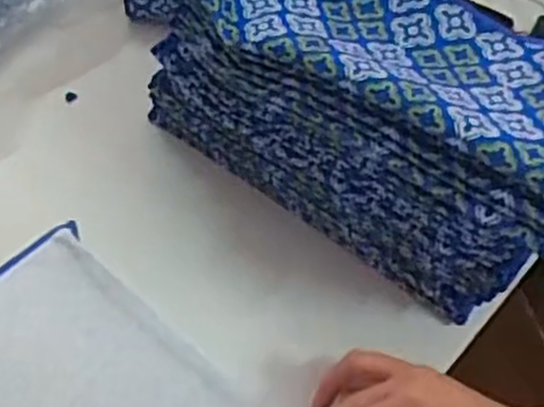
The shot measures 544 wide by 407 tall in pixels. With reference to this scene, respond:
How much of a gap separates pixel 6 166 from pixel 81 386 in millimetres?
225

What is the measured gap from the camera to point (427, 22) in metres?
0.569

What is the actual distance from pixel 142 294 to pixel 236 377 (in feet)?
0.294

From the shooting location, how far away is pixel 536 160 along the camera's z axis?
18.92 inches

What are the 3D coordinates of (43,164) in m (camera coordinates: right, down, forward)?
(-0.202, -0.034, 0.649)

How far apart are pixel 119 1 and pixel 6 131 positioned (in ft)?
0.719

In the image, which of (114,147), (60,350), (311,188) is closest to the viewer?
(60,350)

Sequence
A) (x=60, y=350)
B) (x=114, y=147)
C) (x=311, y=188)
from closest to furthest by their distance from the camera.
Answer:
(x=60, y=350)
(x=311, y=188)
(x=114, y=147)

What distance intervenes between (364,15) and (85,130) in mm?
266

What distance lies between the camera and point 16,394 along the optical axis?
503 millimetres

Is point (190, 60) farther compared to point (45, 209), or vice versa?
point (45, 209)

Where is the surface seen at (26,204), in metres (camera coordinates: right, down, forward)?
(-0.210, 0.002, 0.632)

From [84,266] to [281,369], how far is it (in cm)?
16.3

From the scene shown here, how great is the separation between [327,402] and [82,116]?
1.074 feet

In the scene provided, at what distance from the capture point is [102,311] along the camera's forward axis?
0.549 m

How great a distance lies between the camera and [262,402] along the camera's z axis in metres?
0.528

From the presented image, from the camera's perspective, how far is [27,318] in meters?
0.537

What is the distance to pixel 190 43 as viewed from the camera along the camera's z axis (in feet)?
1.817

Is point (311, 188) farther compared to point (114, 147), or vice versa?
point (114, 147)

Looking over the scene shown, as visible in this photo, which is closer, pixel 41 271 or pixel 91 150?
pixel 41 271

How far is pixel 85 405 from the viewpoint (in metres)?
0.511

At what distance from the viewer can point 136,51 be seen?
0.720 meters

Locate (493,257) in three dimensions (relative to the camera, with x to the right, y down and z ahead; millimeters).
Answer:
(141, 33, 519)
